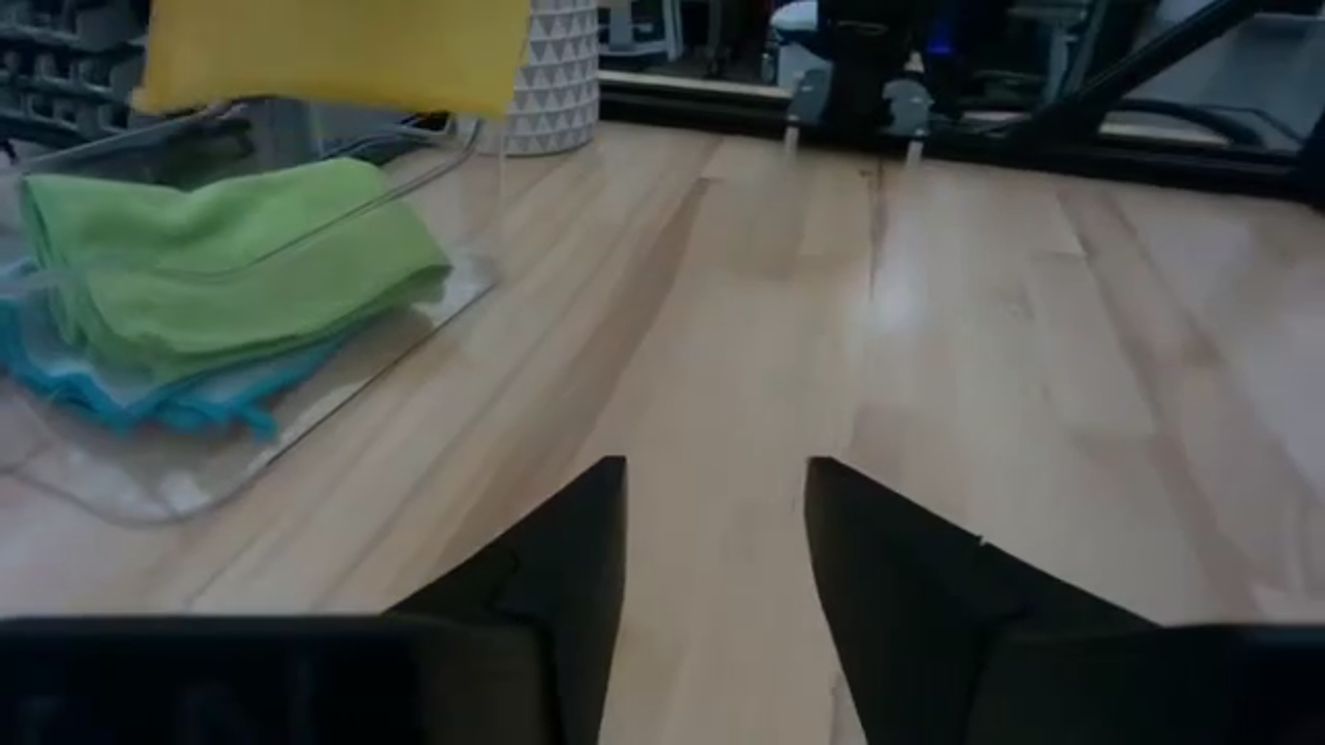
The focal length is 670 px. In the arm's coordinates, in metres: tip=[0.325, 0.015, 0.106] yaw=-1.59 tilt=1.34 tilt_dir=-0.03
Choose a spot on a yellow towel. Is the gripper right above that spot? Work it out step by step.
Yellow towel: at (417, 54)
Where the gripper would land: below the picture
Gap right in the picture ≈ -0.115 m
Gap up in the picture ≈ 0.223 m
Picture right, in the arm's axes = (cos(yaw), sin(yaw)) = (cos(-1.59), sin(-1.59)) = (-0.019, -1.000)
Picture up, in the arm's axes = (-sin(yaw), cos(yaw)) = (1.000, -0.019)
Move = gap right · picture right + gap up · picture up = -0.115 · (-0.019, -1.000) + 0.223 · (1.000, -0.019) = (0.225, 0.111) m
Goal = tip + move = (0.325, 0.015) + (0.225, 0.111) = (0.550, 0.126) m
Length of the move = √(0.225² + 0.111²) = 0.251 m
Lined up (within 0.02 m)? 0.251 ≥ 0.02, so no
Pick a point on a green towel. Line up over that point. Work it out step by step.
Green towel: at (255, 299)
Where the gripper would land: below the picture
Gap right in the picture ≈ -0.195 m
Gap up in the picture ≈ 0.193 m
Picture right, in the arm's axes = (cos(yaw), sin(yaw)) = (cos(-1.59), sin(-1.59)) = (-0.019, -1.000)
Picture up, in the arm's axes = (-sin(yaw), cos(yaw)) = (1.000, -0.019)
Move = gap right · picture right + gap up · picture up = -0.195 · (-0.019, -1.000) + 0.193 · (1.000, -0.019) = (0.197, 0.191) m
Goal = tip + move = (0.325, 0.015) + (0.197, 0.191) = (0.522, 0.206) m
Length of the move = √(0.197² + 0.191²) = 0.274 m
Lined up before moving (within 0.02 m)? 0.274 ≥ 0.02, so no
